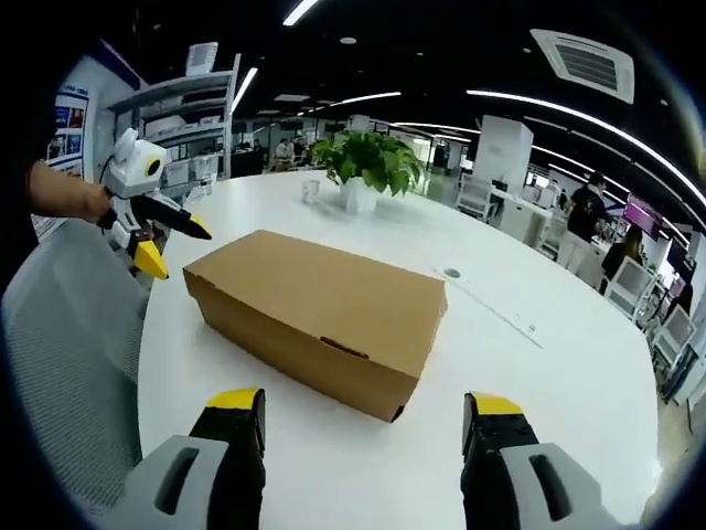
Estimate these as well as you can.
**Question:** what depth is the point at (x=344, y=299) at
**Answer:** 22.0cm

**Question:** distance camera the point at (x=217, y=380)
**Answer:** 21.6cm

**Question:** What is the depth value of the point at (x=418, y=465)?
**Answer:** 16.8cm

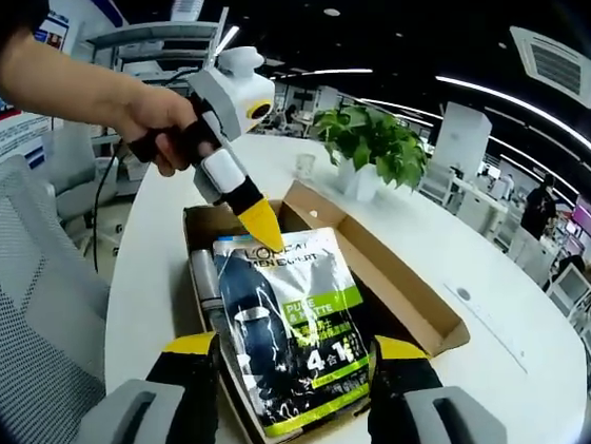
**Question:** what depth is the point at (x=264, y=41) at
**Answer:** 387.3cm

**Question:** distance camera the point at (x=321, y=336)
**Answer:** 15.6cm

**Question:** What is the depth value of the point at (x=465, y=209)?
**Answer:** 239.4cm

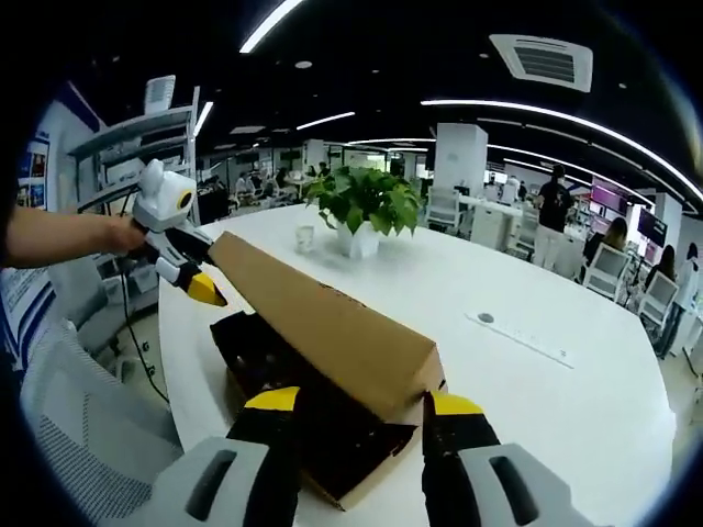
**Question:** what depth is the point at (x=369, y=281) at
**Answer:** 61.8cm

**Question:** distance camera the point at (x=227, y=272)
**Answer:** 17.3cm

**Question:** What is the depth value of the point at (x=468, y=432)?
**Answer:** 6.5cm

